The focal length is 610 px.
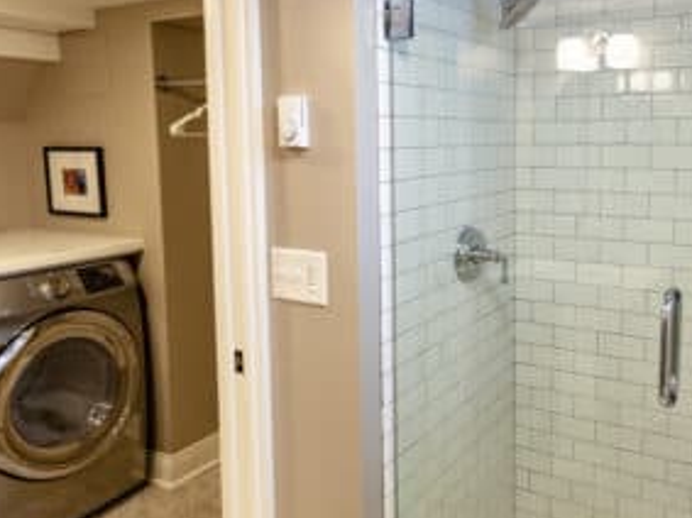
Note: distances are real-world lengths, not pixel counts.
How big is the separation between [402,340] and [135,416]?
1.66m

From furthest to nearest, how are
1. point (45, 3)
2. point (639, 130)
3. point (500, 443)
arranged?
point (45, 3) → point (500, 443) → point (639, 130)

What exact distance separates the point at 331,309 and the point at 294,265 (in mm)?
160

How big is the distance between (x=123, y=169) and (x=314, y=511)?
1.87 metres

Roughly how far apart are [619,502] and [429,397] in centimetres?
91

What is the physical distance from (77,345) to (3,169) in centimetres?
117

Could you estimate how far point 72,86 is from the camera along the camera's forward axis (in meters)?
3.12

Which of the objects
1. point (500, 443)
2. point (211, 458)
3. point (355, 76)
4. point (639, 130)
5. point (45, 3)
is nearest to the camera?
point (355, 76)

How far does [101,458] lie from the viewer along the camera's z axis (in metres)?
2.90

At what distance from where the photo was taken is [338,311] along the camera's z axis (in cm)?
167

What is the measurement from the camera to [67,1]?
2.79 meters

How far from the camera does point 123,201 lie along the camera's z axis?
3.03 meters

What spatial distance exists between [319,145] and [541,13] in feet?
3.44

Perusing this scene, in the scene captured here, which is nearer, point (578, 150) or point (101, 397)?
point (578, 150)

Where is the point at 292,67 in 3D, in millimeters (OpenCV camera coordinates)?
(-130, -511, 1624)

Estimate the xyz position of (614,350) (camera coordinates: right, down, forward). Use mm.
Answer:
(986, 332, 2132)

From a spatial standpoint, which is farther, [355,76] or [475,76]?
[475,76]

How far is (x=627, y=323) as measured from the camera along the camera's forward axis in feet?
6.82

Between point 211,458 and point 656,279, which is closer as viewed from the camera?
point 656,279

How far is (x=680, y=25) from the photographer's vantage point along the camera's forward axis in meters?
1.76

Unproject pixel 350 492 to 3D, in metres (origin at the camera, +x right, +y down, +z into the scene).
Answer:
(0.03, 0.62, 1.74)

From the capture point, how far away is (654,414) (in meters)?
2.08

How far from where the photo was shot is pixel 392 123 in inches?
65.9
